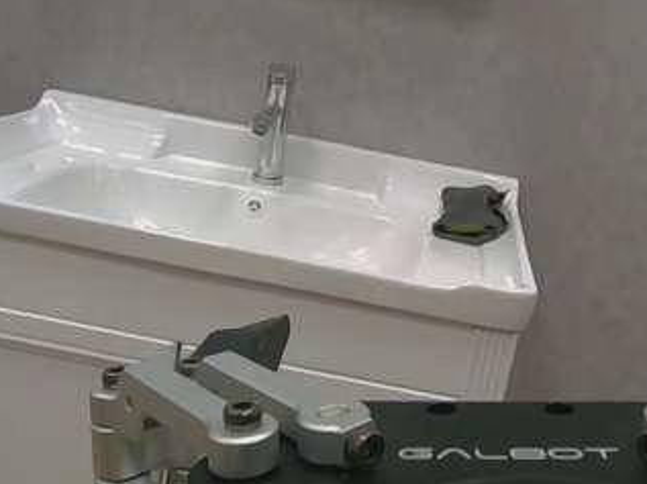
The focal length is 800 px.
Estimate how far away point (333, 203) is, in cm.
116.7
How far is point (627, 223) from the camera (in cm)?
121.1
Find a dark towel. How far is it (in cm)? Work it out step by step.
Location: (472, 219)
Edge pixels: (441, 215), (503, 215)
Size in the image = 503 - 441 = 62 px
Physical size ~ 8.2 cm
Depth = focal length * physical size / size in the image = 800 * 8.2 / 62 = 105.8 cm
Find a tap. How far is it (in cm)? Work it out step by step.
Location: (272, 121)
Edge pixels: (263, 182), (278, 64)
Size in the image = sqrt((278 - 263)**2 + (182 - 64)**2) = 119 px
Physical size ~ 17.0 cm
Depth = focal length * physical size / size in the image = 800 * 17.0 / 119 = 114.3 cm
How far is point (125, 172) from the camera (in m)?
1.13
